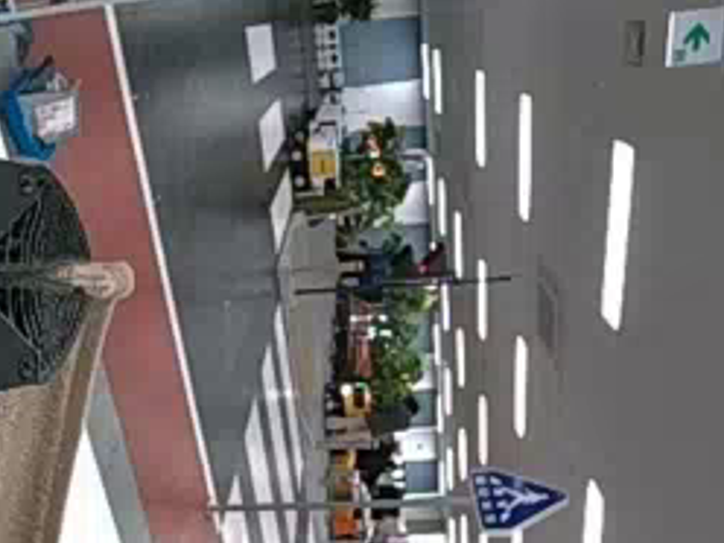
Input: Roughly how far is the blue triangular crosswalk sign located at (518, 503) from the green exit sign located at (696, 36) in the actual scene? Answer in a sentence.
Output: I'd say 243 centimeters.
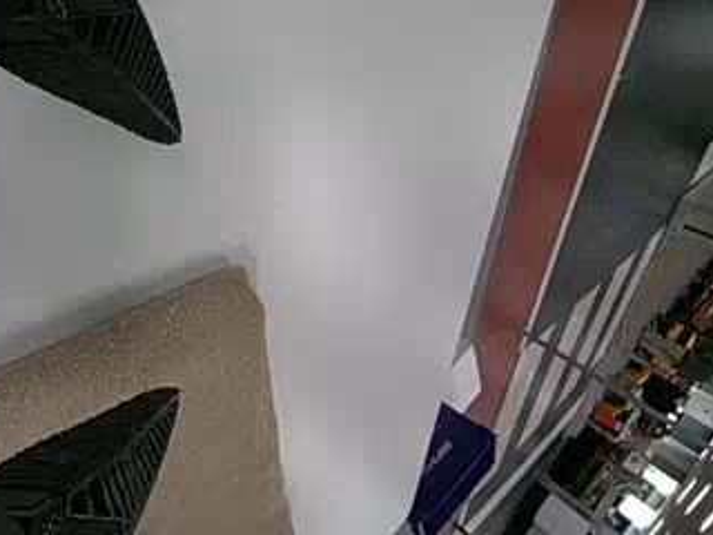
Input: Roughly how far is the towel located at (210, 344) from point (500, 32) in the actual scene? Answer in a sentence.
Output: I'd say 34 centimeters.
